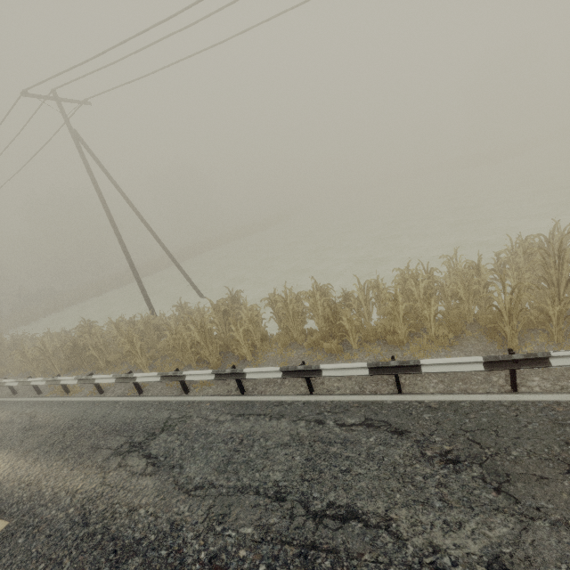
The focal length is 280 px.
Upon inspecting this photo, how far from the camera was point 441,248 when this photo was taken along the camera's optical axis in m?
16.0

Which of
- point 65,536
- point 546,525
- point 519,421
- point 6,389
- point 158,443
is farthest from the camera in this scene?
point 6,389

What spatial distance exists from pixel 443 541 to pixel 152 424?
6638 millimetres

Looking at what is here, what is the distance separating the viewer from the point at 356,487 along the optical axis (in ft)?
14.2

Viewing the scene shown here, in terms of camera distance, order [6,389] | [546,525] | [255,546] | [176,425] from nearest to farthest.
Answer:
[546,525], [255,546], [176,425], [6,389]

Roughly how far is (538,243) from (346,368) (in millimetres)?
7907

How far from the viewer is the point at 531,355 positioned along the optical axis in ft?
15.8

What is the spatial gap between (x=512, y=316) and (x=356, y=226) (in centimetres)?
2542

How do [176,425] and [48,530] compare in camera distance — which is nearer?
[48,530]

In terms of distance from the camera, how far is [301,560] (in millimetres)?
3670

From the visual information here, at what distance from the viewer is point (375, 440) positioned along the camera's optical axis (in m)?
5.04

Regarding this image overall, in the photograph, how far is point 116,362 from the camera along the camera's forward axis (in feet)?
41.2

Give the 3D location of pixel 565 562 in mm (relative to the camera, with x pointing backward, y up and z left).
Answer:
(-2990, -2911, -2939)

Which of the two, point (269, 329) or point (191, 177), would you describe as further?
point (191, 177)

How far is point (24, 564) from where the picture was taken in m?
4.74

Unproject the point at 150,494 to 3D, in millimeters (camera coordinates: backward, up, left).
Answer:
(-5305, -3904, 2511)

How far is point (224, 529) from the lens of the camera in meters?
4.32
